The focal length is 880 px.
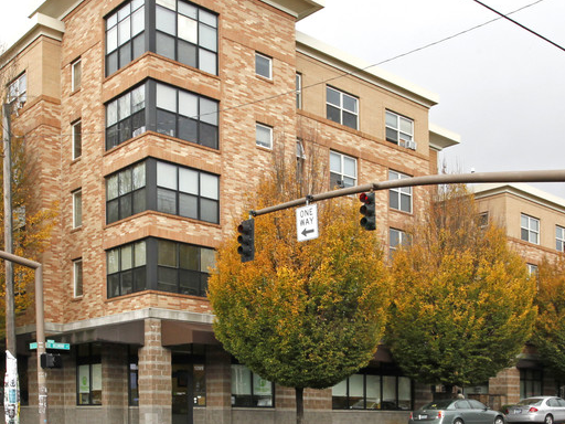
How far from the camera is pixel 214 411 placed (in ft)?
105

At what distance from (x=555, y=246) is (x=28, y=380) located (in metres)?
36.1

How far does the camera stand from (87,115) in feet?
113

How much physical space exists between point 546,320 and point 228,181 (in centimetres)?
2060

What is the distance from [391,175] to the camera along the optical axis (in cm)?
4254

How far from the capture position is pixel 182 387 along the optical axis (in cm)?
3224

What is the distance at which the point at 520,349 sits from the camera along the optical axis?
36.9 m

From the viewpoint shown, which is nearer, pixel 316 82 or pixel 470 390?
pixel 316 82

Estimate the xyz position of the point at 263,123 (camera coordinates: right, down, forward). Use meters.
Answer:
(-0.77, -3.56, 35.01)

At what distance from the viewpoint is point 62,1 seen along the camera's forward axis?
35967mm

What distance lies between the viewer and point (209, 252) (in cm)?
3246

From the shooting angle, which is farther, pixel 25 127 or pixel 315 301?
pixel 25 127

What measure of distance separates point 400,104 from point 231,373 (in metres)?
17.8

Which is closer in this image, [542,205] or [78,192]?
[78,192]

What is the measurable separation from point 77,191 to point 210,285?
9.58m

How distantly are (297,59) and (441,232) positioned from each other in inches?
381

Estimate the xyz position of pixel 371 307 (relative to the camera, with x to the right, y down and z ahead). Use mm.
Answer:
(2878, 3086, 28518)

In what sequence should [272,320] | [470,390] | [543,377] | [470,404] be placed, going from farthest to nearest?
1. [543,377]
2. [470,390]
3. [470,404]
4. [272,320]

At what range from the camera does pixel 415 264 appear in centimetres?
3617

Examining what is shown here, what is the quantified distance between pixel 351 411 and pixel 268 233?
12.9m

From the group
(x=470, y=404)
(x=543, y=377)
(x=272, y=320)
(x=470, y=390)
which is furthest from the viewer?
(x=543, y=377)

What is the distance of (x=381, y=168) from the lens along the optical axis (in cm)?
4169

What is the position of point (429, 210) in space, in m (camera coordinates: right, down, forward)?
(6.37, -0.08, 37.97)
